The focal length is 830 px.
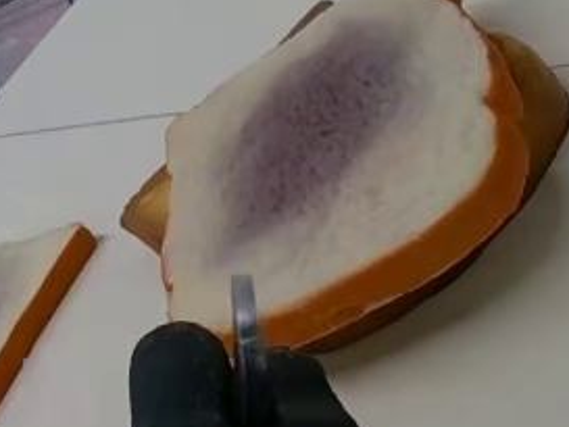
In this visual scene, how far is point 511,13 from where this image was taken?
0.28 m

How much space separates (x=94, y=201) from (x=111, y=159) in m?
0.03

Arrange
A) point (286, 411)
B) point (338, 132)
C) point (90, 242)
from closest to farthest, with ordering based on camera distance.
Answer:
point (286, 411)
point (338, 132)
point (90, 242)

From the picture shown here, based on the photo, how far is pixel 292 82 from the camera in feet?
0.87

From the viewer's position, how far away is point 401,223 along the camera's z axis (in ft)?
0.61

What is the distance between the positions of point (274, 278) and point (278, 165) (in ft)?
0.15

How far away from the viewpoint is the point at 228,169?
253mm

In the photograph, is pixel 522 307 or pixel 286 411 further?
pixel 522 307

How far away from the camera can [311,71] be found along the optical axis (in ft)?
0.86

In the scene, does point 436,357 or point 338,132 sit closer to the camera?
point 436,357

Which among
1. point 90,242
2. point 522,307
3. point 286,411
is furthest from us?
point 90,242

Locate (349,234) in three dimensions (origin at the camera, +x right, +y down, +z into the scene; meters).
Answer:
(0.014, 0.005, 0.194)

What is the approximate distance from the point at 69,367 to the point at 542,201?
0.17 meters

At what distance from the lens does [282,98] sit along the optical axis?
0.26 meters

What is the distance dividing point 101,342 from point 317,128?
0.376 ft

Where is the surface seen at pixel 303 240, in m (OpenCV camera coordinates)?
(0.004, 0.007, 0.203)

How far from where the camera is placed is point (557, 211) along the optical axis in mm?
205

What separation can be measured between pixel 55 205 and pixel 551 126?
0.27 metres

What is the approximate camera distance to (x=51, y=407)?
0.28 m

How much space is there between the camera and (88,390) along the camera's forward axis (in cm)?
27.0

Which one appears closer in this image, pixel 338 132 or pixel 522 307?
pixel 522 307

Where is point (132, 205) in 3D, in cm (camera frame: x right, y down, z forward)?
(-5.7, -0.3, 30.7)

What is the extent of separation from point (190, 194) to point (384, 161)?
0.244 ft
